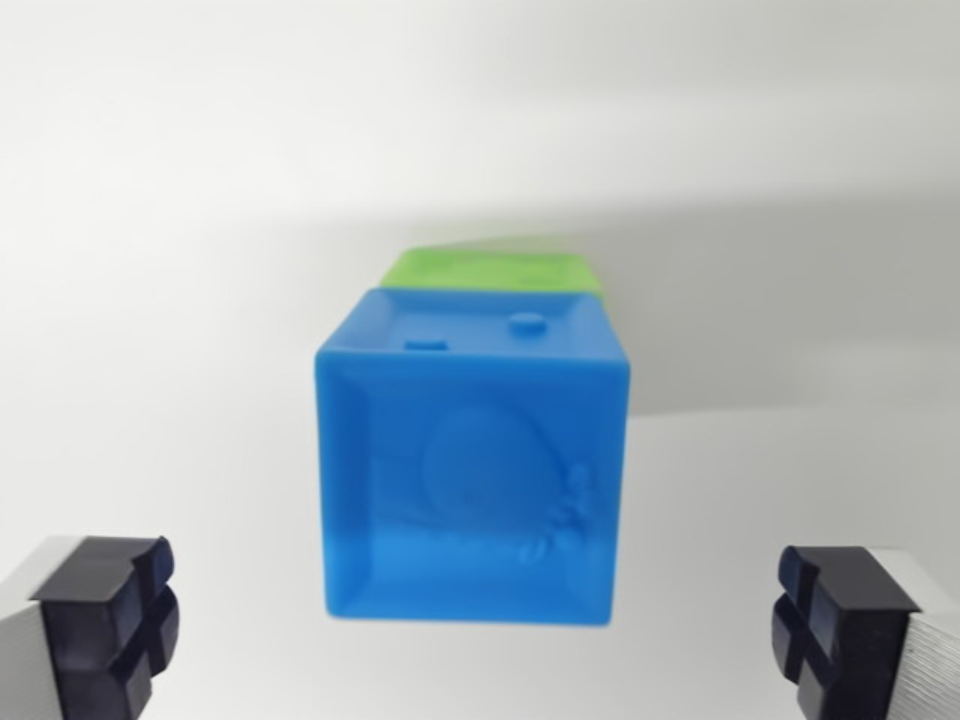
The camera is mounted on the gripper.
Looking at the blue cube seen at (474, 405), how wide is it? Around 5 cm
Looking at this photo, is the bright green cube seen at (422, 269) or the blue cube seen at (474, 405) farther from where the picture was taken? The bright green cube
